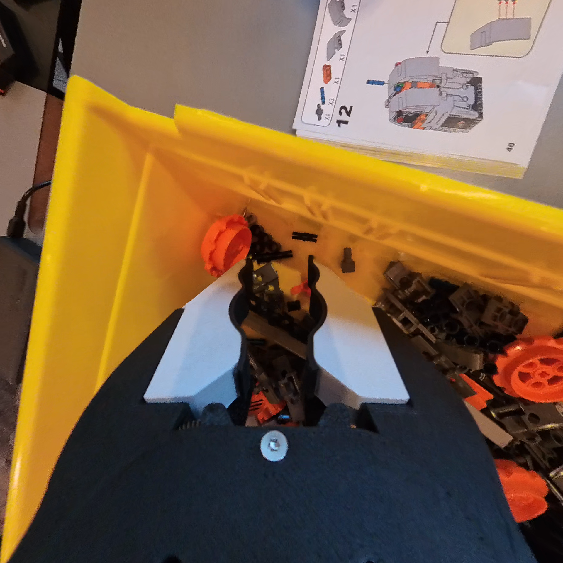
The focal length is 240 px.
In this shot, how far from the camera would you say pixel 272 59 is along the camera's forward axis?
0.147m

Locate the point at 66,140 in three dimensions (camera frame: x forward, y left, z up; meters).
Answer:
(0.069, 0.063, 0.041)

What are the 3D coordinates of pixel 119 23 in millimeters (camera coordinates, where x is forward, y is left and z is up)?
(169, 116, 185)

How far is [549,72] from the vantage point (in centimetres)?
11.6

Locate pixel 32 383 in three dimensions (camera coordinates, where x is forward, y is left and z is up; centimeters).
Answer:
(8.7, 9.2, -3.8)

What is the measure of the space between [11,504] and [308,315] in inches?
6.24

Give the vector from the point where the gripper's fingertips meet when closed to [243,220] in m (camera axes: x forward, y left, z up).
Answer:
(-0.012, 0.022, 0.022)

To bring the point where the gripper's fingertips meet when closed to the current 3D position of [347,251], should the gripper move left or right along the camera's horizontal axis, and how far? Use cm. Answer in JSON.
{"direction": "right", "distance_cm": 4.1}

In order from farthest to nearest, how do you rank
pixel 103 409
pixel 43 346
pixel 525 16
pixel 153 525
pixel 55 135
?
pixel 55 135 → pixel 525 16 → pixel 43 346 → pixel 103 409 → pixel 153 525

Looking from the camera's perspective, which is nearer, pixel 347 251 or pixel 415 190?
pixel 415 190

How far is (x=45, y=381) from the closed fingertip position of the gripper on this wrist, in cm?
12.1

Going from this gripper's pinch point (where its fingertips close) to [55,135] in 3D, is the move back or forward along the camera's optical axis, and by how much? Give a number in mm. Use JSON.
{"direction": "forward", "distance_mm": 51}

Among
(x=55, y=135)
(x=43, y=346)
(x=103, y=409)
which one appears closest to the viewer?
(x=103, y=409)

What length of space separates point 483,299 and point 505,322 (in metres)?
0.014

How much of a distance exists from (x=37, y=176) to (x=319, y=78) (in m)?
0.249

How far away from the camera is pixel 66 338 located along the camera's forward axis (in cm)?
9.1

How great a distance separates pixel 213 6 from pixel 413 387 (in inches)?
9.36

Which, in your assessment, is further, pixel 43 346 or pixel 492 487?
pixel 43 346

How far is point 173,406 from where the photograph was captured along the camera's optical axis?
6.2cm

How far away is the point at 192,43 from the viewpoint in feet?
0.520

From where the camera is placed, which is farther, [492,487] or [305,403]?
[305,403]

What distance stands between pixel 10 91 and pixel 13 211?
10.0 centimetres

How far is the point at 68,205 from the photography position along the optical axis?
75 mm

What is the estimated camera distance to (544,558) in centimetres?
11.5

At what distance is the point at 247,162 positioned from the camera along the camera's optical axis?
0.228 ft

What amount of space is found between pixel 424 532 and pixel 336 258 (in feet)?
0.413

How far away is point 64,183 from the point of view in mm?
72
